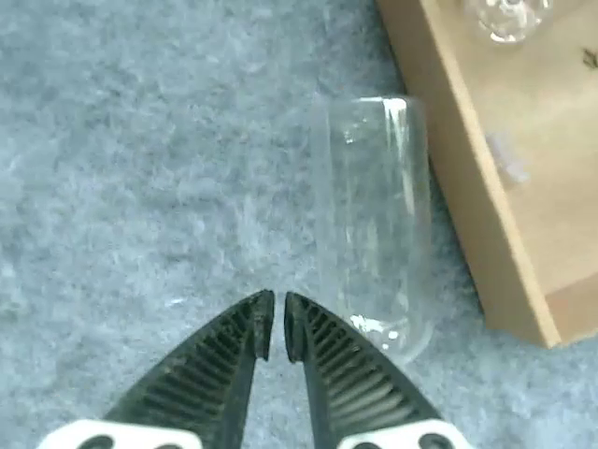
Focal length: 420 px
Question: How far apart are the spot at pixel (188,37) and the spot at pixel (449,342) in real space, point to point? [centimetres] Number only.
Answer: 16.6

Question: How far apart are the spot at pixel (222,21) and the spot at pixel (393,35) in real space, point to point? [centimetres] Number only.
Answer: 6.9

Question: How far apart are the spot at pixel (234,30) and the spot at pixel (470,333) in real space, point to point? [centimetres] Number only.
Answer: 16.0

Question: Is it more than 34 cm from the camera to the spot at pixel (470,333)? Yes or no?
Answer: No

Question: Please verify whether the lens is less than 20 cm from the spot at pixel (393,35). Yes or no?
Answer: Yes

Question: Depth reading at the spot at pixel (234,30)? [centimetres] Number only.
Answer: 17.3

